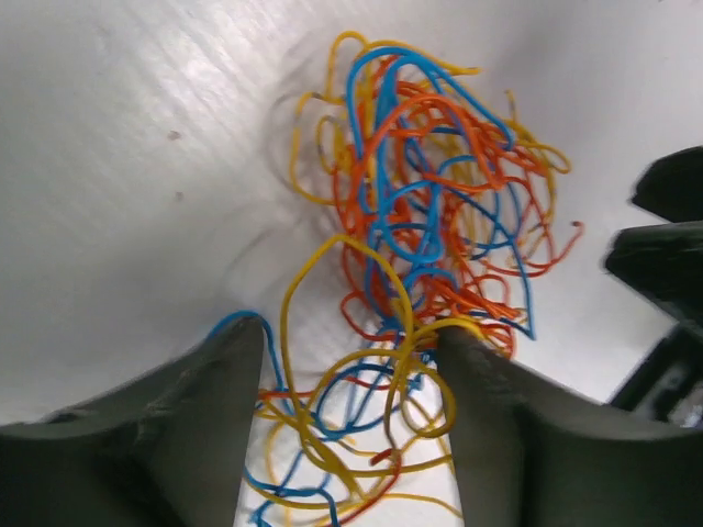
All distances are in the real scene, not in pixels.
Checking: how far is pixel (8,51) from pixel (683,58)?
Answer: 25.9 centimeters
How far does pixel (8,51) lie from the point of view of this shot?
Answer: 10.6 centimeters
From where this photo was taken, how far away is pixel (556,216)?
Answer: 20.9 centimeters
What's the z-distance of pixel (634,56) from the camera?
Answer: 20.0 centimeters
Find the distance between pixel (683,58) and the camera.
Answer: 21.6 centimeters
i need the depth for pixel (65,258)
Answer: 12.4 centimeters
